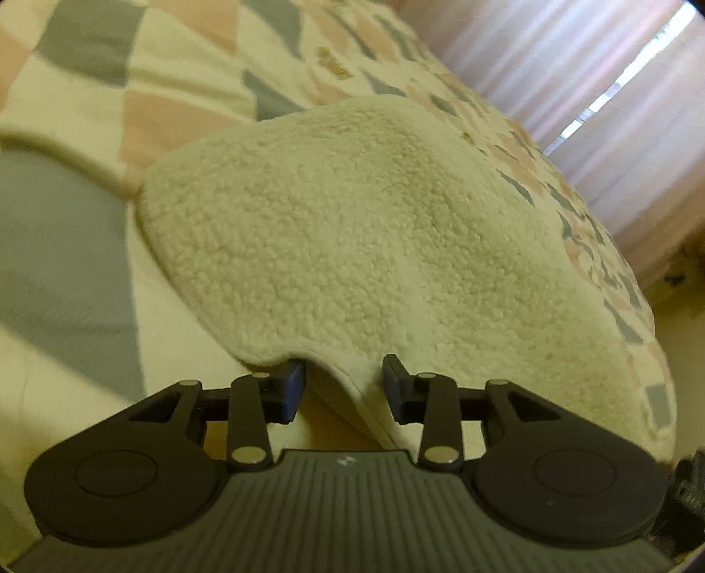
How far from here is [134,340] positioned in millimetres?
132

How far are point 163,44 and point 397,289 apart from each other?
1.079 ft

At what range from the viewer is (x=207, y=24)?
0.27 meters

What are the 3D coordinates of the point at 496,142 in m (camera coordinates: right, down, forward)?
(0.396, -0.366, 0.750)

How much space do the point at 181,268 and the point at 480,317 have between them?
19.8 cm

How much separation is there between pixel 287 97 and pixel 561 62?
174.3cm

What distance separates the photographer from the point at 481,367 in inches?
8.08

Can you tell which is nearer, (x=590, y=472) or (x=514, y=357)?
(x=590, y=472)

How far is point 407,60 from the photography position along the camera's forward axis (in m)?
0.71

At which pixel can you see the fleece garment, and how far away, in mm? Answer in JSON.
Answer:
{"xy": [375, 247], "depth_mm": 215}

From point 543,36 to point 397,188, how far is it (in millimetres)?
1794

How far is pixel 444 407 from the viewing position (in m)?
0.08

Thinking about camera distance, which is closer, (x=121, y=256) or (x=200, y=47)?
(x=121, y=256)

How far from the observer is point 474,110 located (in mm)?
822

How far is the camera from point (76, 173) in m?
0.15

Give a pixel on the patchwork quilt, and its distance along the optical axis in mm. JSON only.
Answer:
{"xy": [66, 229], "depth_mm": 136}

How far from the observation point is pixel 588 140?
132.5 centimetres

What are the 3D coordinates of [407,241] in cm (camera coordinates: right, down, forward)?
(4.3, -2.8, 23.0)

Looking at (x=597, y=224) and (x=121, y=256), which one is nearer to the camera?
(x=121, y=256)
